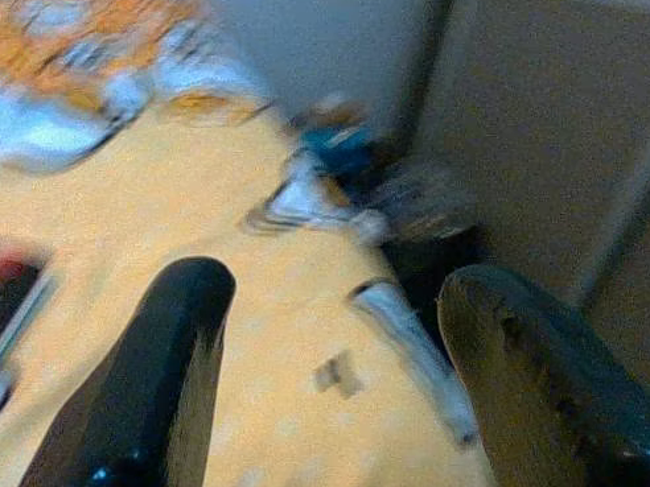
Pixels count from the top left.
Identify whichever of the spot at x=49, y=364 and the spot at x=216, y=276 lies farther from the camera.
the spot at x=49, y=364

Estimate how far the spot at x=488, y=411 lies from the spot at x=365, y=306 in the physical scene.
10.6 inches

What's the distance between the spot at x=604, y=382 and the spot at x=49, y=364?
10.4 inches

